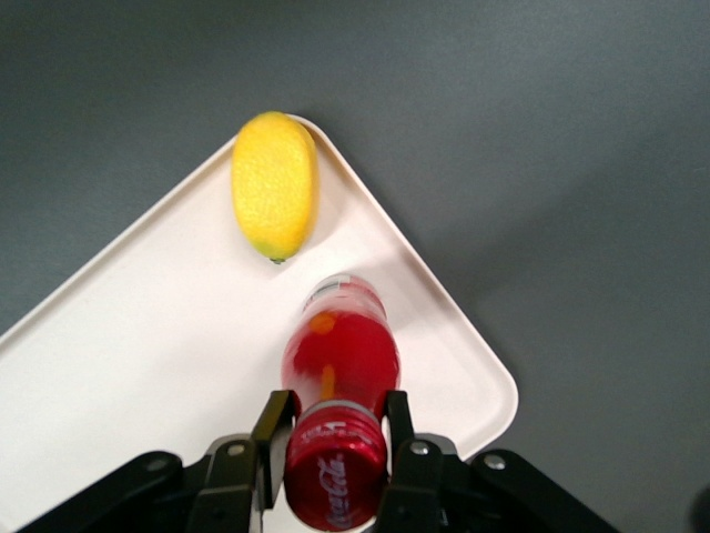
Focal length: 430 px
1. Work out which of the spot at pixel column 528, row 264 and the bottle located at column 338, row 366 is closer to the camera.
The bottle located at column 338, row 366 is nearer the lens.
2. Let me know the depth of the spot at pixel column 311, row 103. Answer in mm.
264 millimeters.
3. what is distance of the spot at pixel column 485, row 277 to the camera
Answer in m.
0.285 meters, roughly.
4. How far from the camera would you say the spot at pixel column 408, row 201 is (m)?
0.275 meters, roughly.
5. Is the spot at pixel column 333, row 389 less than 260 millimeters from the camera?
Yes
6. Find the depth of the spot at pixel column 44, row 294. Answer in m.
About 0.279 meters.
